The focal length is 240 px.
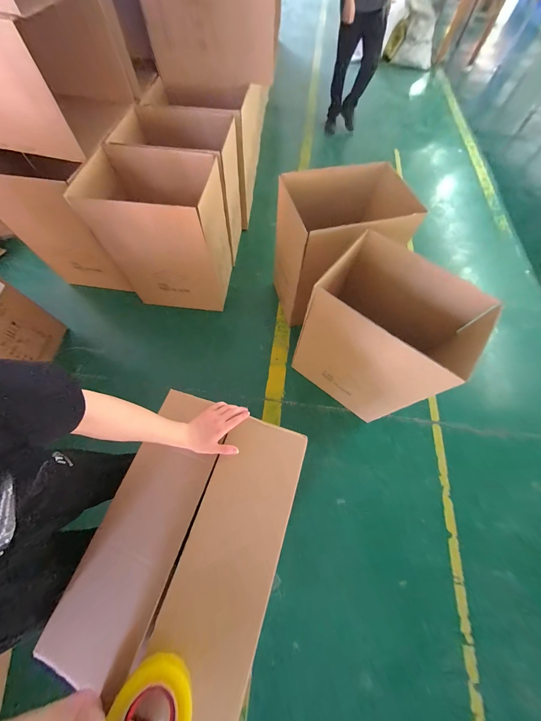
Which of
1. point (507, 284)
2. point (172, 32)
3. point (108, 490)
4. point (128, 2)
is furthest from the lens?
point (507, 284)

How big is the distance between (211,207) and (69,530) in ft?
5.00

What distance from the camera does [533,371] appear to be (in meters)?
1.60

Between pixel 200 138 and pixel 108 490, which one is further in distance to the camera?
pixel 200 138

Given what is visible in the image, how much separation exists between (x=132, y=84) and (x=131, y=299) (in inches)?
48.43

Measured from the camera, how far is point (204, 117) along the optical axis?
1.40 m

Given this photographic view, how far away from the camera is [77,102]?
1.31 metres

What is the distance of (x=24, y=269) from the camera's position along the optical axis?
5.021ft

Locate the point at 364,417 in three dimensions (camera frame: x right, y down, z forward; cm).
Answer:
(52.5, 31.9, 133.0)

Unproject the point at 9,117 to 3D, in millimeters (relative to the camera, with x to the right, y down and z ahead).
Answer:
(-1096, -1018, 1001)

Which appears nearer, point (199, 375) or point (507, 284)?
point (199, 375)

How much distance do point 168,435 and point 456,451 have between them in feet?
5.46

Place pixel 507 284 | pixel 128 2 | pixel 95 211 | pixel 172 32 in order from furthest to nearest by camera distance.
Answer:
pixel 507 284 → pixel 172 32 → pixel 128 2 → pixel 95 211

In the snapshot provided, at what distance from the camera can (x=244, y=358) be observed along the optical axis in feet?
5.32

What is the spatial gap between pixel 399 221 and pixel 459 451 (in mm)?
1335

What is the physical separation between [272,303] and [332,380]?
2.319ft

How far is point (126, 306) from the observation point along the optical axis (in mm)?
1691

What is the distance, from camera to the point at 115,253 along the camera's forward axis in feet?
4.37

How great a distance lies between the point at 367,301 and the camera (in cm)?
114.5

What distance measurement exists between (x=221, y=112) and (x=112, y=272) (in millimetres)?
1141

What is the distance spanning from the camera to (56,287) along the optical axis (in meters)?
1.58

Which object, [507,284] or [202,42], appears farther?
[507,284]

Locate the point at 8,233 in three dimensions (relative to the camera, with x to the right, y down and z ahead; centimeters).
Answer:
(-193.5, -93.5, 176.1)
